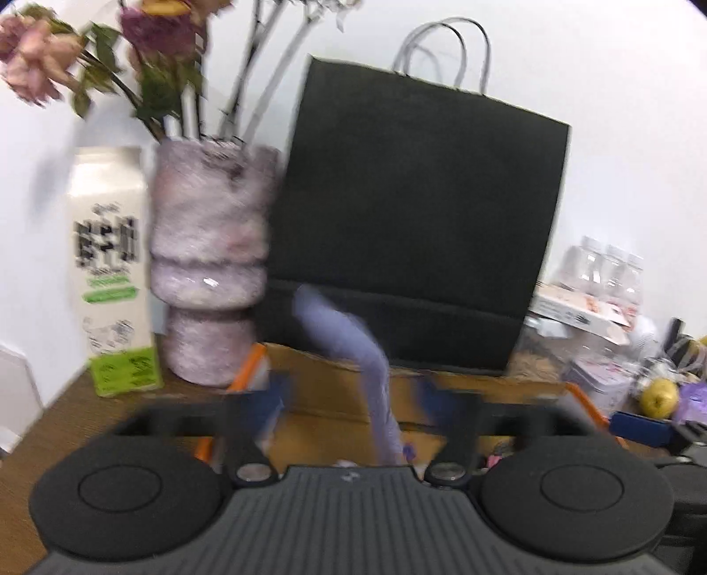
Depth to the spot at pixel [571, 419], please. 75mm
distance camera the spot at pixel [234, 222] 258mm
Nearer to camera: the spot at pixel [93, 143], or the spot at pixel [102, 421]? the spot at pixel [102, 421]
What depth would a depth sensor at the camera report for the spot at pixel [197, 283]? 261mm
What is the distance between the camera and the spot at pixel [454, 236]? 273mm
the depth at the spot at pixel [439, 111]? 241mm
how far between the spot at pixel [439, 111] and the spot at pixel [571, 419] 253mm
